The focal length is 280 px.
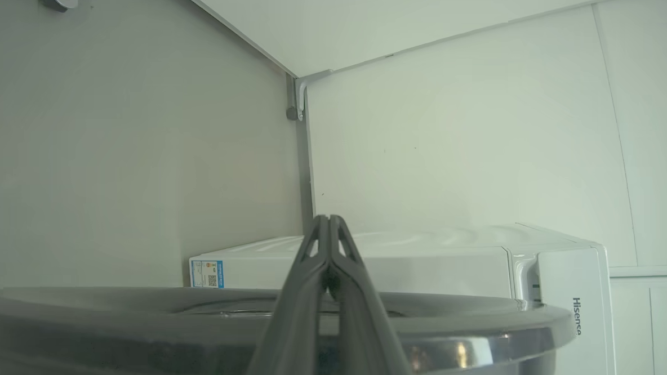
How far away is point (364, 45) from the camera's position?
97.2cm

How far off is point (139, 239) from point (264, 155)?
542 mm

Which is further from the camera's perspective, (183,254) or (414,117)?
(414,117)

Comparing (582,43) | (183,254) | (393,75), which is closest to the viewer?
(183,254)

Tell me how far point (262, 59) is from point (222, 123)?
405mm

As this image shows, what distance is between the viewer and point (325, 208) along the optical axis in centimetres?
113.3

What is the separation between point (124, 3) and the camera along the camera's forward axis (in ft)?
1.936

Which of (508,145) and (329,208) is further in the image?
(329,208)

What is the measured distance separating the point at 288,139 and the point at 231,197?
1.515ft

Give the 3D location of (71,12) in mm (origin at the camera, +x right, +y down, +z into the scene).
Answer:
(-517, -347, 490)

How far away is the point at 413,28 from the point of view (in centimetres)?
88.6

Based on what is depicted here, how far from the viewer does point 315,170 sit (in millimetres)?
1164

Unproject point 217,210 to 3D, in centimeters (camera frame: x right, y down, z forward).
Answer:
(-33.8, 7.0, 78.8)

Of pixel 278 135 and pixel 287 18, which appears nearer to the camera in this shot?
pixel 287 18

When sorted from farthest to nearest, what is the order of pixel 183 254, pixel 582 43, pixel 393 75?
1. pixel 393 75
2. pixel 582 43
3. pixel 183 254

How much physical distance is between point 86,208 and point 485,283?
27.62 inches

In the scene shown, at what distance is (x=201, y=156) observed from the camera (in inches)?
29.82

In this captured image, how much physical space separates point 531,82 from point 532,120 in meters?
0.124

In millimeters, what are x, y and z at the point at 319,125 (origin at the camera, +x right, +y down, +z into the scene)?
(-62, -266, 1187)

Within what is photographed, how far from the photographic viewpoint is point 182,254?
665 mm

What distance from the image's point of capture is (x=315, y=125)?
1.195m

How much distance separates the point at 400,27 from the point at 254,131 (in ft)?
2.015

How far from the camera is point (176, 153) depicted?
681mm
